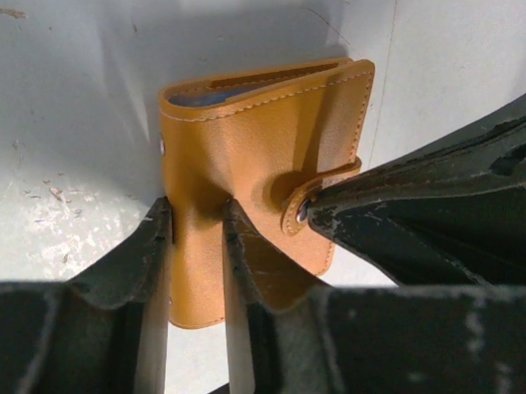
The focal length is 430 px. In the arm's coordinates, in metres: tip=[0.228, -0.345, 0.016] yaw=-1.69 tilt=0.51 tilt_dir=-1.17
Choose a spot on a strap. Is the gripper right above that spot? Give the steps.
Strap: at (340, 174)
Spot straight below the gripper: (200, 210)
Gap right in the picture ≈ 0.053 m
Gap up in the picture ≈ 0.004 m
Picture right, in the arm's axes = (cos(yaw), sin(yaw)) = (cos(-1.69), sin(-1.69)) = (-0.119, -0.993)
Picture up, in the arm's axes = (-sin(yaw), cos(yaw)) = (0.993, -0.119)
Move = gap right · picture right + gap up · picture up = 0.053 · (-0.119, -0.993) + 0.004 · (0.993, -0.119) = (-0.002, -0.053) m
New position = tip + move = (0.228, -0.345) + (-0.002, -0.053) = (0.226, -0.398) m
Distance to move = √((-0.002)² + (-0.053)²) = 0.053 m
Lined up (within 0.02 m)? 0.053 ≥ 0.02, so no
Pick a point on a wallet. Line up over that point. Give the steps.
Wallet: at (262, 127)
Spot straight below the gripper: (200, 210)
Gap right in the picture ≈ 0.017 m
Gap up in the picture ≈ 0.034 m
Picture right, in the arm's axes = (cos(yaw), sin(yaw)) = (cos(-1.69), sin(-1.69)) = (-0.119, -0.993)
Picture up, in the arm's axes = (-sin(yaw), cos(yaw)) = (0.993, -0.119)
Move = gap right · picture right + gap up · picture up = 0.017 · (-0.119, -0.993) + 0.034 · (0.993, -0.119) = (0.032, -0.021) m
New position = tip + move = (0.228, -0.345) + (0.032, -0.021) = (0.260, -0.366) m
Distance to move = √(0.032² + (-0.021)²) = 0.038 m
Lined up already (within 0.02 m)? 0.038 ≥ 0.02, so no
